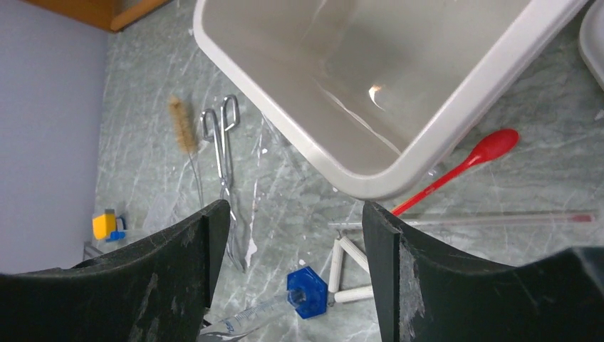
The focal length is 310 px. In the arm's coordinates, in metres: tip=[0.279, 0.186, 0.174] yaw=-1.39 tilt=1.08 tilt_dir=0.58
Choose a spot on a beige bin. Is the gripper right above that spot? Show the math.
Beige bin: at (399, 107)
Going straight down, the gripper lands at: (403, 201)
Error right in the picture ≈ -0.005 m
Error up in the picture ≈ 0.088 m
Picture right, in the arm's axes = (cos(yaw), sin(yaw)) = (cos(-1.39), sin(-1.39)) = (0.180, -0.984)
Picture up, in the arm's axes = (-sin(yaw), cos(yaw)) = (0.984, 0.180)
Move = error right × picture right + error up × picture up = -0.005 × (0.180, -0.984) + 0.088 × (0.984, 0.180) = (0.086, 0.021) m
Goal = tip + move = (0.279, 0.186) + (0.086, 0.021) = (0.365, 0.207) m
Distance to move = √(0.086² + 0.021²) = 0.089 m
Lined up (within 0.02 m)? 0.089 ≥ 0.02, so no
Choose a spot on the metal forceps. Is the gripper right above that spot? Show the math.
Metal forceps: at (224, 164)
Going straight down, the gripper lands at: (403, 201)
Error right in the picture ≈ -0.257 m
Error up in the picture ≈ 0.049 m
Picture right, in the arm's axes = (cos(yaw), sin(yaw)) = (cos(-1.39), sin(-1.39)) = (0.180, -0.984)
Picture up, in the arm's axes = (-sin(yaw), cos(yaw)) = (0.984, 0.180)
Move = error right × picture right + error up × picture up = -0.257 × (0.180, -0.984) + 0.049 × (0.984, 0.180) = (0.002, 0.262) m
Goal = tip + move = (0.279, 0.186) + (0.002, 0.262) = (0.281, 0.448) m
Distance to move = √(0.002² + 0.262²) = 0.262 m
Lined up (within 0.02 m)? 0.262 ≥ 0.02, so no
